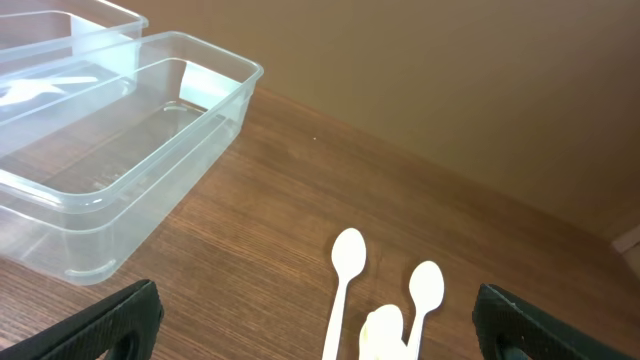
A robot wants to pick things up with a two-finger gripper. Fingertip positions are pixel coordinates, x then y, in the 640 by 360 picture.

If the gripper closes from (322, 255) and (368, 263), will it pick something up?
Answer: Yes

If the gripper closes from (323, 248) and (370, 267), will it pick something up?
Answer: Yes

